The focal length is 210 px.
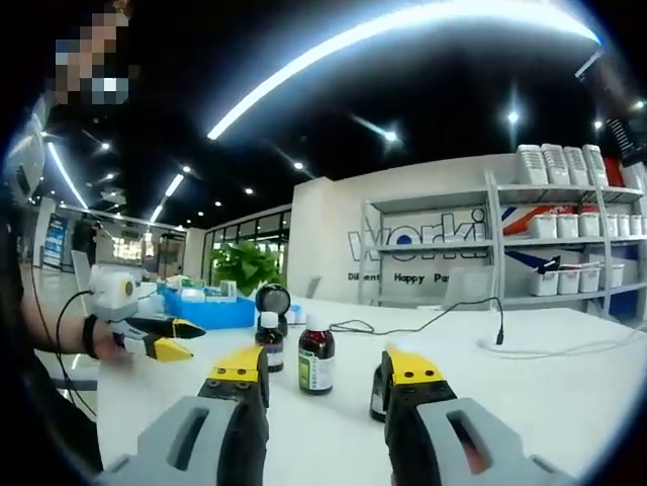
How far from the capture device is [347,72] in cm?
159.3

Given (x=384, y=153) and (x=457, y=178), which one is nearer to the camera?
(x=457, y=178)

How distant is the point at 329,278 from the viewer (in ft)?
10.997

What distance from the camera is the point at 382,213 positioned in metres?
2.890

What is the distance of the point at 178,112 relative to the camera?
6.170ft

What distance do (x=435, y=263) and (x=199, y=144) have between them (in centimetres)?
390.9

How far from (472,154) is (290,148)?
2.733 metres

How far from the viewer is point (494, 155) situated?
205.7cm

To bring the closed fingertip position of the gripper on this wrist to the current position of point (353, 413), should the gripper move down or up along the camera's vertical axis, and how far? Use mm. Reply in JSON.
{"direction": "down", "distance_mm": 136}

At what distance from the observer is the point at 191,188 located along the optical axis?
164.91 inches

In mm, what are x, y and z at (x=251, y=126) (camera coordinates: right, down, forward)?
(-1122, -1718, 2464)

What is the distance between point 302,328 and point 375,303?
2.247 m

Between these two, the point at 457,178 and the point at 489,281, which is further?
the point at 457,178

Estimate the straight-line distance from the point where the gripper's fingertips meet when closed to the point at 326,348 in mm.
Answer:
138

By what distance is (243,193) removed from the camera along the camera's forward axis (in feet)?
15.148

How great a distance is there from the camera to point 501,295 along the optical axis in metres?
1.455

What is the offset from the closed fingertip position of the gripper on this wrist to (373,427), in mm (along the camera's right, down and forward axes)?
(33, 133, 38)

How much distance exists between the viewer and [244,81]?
163.9 centimetres

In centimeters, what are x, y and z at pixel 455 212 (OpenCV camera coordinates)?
(155.6, -47.6, 235.6)

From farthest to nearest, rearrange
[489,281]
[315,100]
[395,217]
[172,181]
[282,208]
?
[282,208], [172,181], [395,217], [315,100], [489,281]

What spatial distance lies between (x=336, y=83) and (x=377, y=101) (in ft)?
1.700

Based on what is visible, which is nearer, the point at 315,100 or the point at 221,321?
the point at 221,321

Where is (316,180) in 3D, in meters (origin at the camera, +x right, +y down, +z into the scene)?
(-0.267, -1.221, 3.648)

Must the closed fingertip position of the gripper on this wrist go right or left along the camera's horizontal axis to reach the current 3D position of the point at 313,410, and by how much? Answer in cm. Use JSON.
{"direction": "left", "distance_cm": 3.3}

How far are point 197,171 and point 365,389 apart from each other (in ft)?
15.146

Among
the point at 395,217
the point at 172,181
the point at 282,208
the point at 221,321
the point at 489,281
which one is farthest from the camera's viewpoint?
the point at 282,208

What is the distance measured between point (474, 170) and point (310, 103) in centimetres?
224.3
